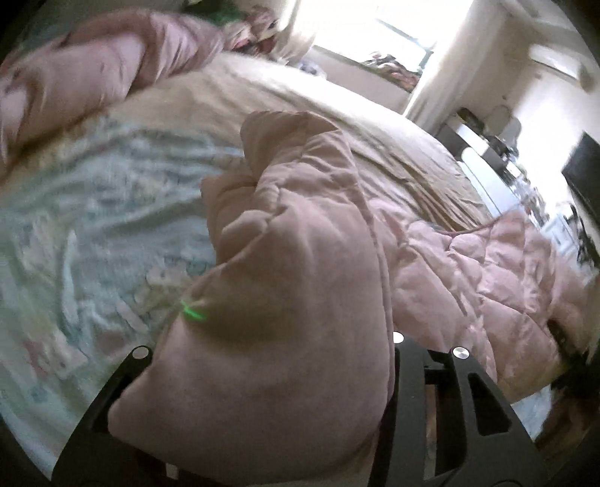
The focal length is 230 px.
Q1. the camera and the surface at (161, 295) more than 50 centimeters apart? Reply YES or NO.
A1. NO

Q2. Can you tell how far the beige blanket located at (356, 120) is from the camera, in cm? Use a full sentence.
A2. The beige blanket located at (356, 120) sits 79.4 centimeters from the camera.

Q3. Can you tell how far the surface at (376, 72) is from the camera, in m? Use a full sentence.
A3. The surface at (376, 72) appears at a camera distance of 1.969 meters.

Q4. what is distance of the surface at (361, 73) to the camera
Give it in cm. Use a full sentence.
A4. In camera coordinates, the surface at (361, 73) has a depth of 200.4 centimeters.

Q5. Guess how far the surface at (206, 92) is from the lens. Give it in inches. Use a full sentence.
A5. Along the camera's viewing axis, the surface at (206, 92) is 22.4 inches out.

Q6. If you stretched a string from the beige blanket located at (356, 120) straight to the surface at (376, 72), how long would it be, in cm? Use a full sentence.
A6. The beige blanket located at (356, 120) and the surface at (376, 72) are 191.6 centimeters apart.

